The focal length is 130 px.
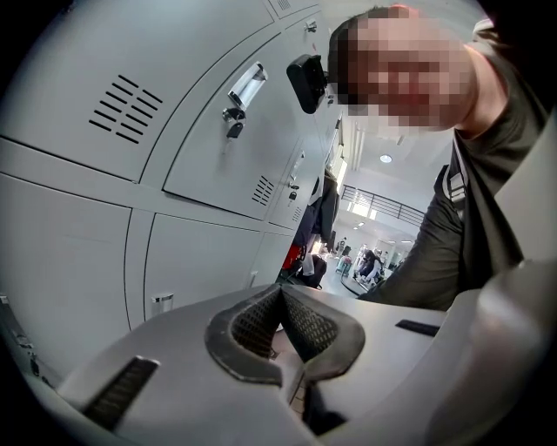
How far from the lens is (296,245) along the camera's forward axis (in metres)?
1.09

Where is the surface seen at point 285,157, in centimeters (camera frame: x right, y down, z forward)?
(1.6, -18.0, 34.5)

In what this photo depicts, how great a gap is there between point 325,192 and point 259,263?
4.019ft

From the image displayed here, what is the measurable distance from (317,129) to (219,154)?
0.45 meters

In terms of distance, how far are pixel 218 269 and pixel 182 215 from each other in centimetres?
16.0

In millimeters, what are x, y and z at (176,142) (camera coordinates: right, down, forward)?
(-132, -101, 128)

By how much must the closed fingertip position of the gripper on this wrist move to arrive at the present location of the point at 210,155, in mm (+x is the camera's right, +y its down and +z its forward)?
(-113, -154, 64)

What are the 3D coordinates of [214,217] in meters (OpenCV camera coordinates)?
(-0.118, -0.008, 0.226)

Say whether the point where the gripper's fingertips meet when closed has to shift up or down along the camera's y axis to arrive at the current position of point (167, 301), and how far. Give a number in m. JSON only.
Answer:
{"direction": "down", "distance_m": 0.097}

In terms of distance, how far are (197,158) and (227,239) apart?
17.2 cm

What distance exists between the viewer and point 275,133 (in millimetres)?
274

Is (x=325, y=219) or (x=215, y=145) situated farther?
(x=325, y=219)

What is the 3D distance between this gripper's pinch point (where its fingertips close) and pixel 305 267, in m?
1.59

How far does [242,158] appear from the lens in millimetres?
227

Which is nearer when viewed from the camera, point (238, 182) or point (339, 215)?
point (238, 182)

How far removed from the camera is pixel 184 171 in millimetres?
152

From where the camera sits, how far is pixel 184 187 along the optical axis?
16.0cm

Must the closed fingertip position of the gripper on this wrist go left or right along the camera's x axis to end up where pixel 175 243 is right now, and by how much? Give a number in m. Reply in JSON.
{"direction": "left", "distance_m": 0.171}

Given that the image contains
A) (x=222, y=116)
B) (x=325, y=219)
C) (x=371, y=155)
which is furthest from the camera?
(x=371, y=155)

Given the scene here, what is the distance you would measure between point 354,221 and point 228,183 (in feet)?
18.35

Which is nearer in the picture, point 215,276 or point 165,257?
point 165,257

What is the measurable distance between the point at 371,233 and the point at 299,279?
4596 millimetres

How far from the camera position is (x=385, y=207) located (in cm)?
480.2

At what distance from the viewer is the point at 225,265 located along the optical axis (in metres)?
0.29

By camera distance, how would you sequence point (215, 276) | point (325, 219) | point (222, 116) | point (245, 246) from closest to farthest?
point (222, 116), point (215, 276), point (245, 246), point (325, 219)

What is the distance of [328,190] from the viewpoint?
1.42 m

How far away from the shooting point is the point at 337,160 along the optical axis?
189.36 inches
